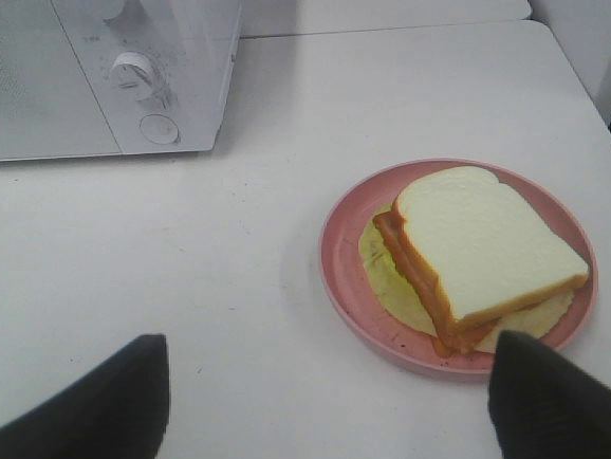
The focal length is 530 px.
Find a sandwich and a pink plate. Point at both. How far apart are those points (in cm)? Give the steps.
Sandwich: pixel (481, 267), depth ~ 37.0 cm
Pink plate: pixel (406, 346), depth ~ 38.4 cm
Difference across the image ~ 7.7 cm
Depth difference = 38.4 - 37.0 = 1.4 cm
Total distance = sqrt(difference across the image**2 + depth difference**2) = sqrt(7.7**2 + 1.4**2) = 7.8 cm
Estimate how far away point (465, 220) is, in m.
0.398
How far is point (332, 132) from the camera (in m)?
0.560
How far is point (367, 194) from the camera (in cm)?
46.4
